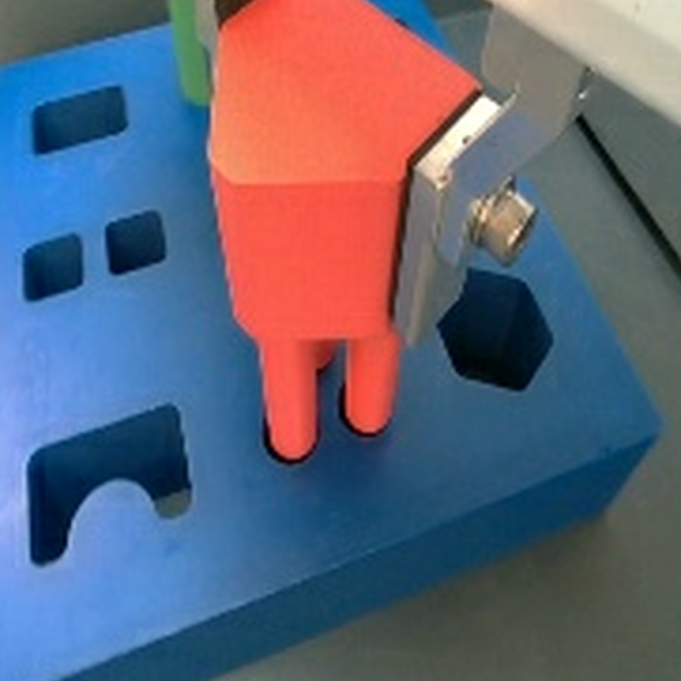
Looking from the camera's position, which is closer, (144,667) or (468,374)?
(144,667)

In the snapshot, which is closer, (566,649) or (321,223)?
(321,223)

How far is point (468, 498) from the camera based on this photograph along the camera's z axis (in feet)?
0.620

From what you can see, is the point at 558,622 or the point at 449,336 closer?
the point at 558,622

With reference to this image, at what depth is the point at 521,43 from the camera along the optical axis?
0.092 meters

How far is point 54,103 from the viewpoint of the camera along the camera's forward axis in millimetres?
269

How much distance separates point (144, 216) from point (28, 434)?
82 mm

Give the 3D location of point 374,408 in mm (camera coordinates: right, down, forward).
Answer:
(10, 16, 185)

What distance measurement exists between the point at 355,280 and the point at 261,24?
50mm

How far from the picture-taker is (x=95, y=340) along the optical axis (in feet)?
0.685

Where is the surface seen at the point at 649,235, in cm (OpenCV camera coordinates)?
(16.0, -4.1, 31.4)

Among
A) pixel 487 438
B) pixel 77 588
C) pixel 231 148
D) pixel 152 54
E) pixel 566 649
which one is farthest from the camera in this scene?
pixel 152 54

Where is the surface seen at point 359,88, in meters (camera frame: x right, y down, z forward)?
(0.004, -0.040, 0.124)

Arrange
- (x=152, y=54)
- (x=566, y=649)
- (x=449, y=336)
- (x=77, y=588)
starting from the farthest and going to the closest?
(x=152, y=54) > (x=449, y=336) > (x=566, y=649) > (x=77, y=588)

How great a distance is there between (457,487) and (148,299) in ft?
0.401

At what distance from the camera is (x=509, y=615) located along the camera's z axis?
0.223 meters

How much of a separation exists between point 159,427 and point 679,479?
0.690 ft

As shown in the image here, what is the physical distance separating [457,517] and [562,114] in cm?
11.5

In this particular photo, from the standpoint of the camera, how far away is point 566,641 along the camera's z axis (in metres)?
0.220

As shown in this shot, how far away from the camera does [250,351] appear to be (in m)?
0.209

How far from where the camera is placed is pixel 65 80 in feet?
0.903

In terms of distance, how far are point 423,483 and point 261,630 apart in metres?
0.063

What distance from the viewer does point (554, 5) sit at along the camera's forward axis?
0.072 m
